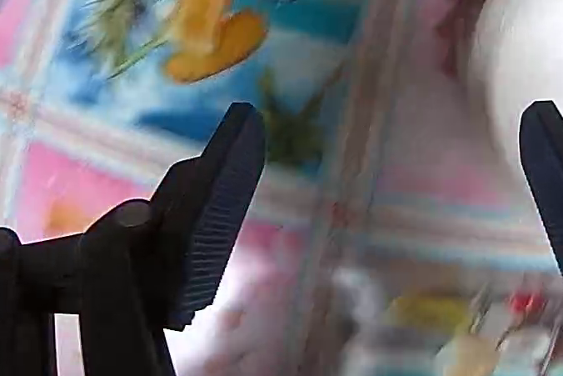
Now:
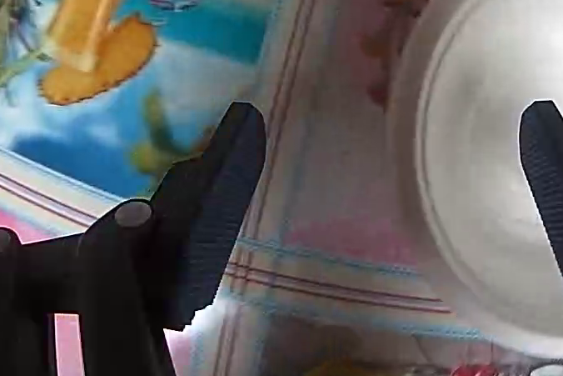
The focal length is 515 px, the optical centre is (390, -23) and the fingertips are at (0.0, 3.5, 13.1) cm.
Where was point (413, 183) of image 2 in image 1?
[479, 141]
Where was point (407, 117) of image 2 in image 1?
[472, 88]
